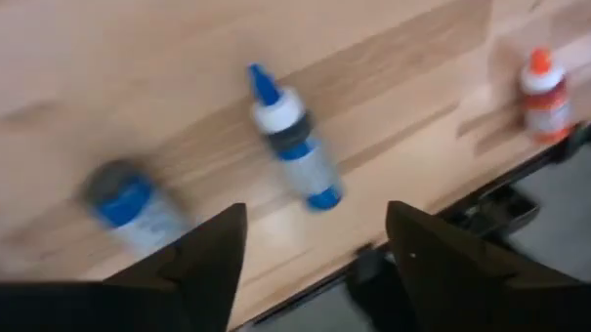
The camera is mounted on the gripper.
1. Suppose the frame were flipped horizontally; would the blue-capped bottle at (280, 112) then be rightward of the red candy-colour bottle at (542, 74)?
yes
2. Interpolating halfway from the red candy-colour bottle at (542, 74) toward the blue-capped bottle at (280, 112), is the new point to the left or right of where you started?
left
3. Pulled directly away from the camera, would the red candy-colour bottle at (542, 74) lead the way ahead of the blue-capped bottle at (280, 112)?
yes
4. By the rule that equal-sized things look smaller with distance, which of two equal-sized objects at these positions would seem largest, the red candy-colour bottle at (542, 74) or the blue-capped bottle at (280, 112)?
the blue-capped bottle
